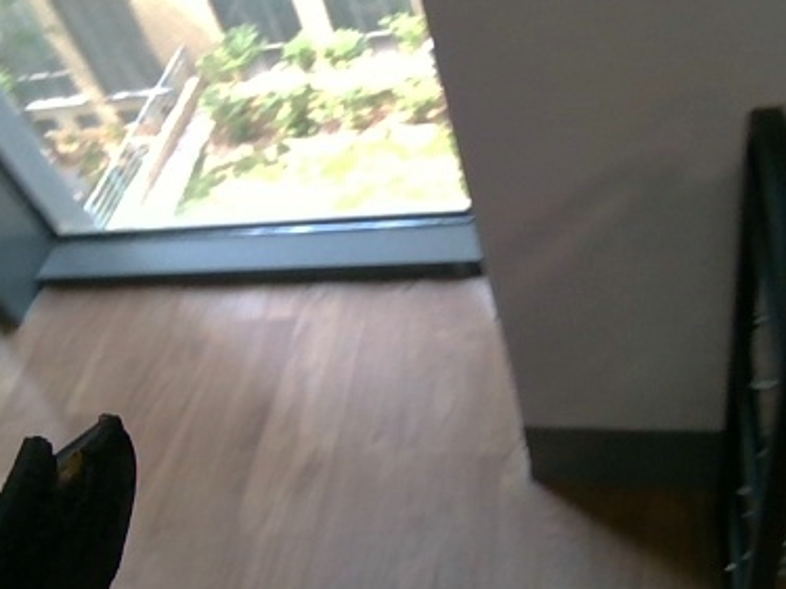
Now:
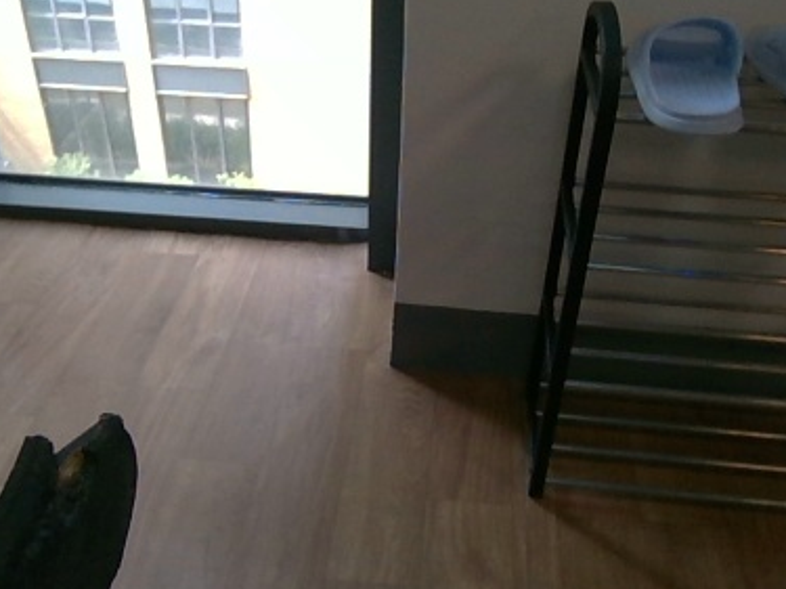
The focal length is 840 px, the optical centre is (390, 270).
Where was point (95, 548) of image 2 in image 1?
on the gripper
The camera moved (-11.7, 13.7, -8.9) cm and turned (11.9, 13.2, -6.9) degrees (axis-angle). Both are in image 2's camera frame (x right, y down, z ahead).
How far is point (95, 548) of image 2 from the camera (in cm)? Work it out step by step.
Match in image 1: it moves with the camera, so can't triangulate
Depth by eye: about 8.8 cm
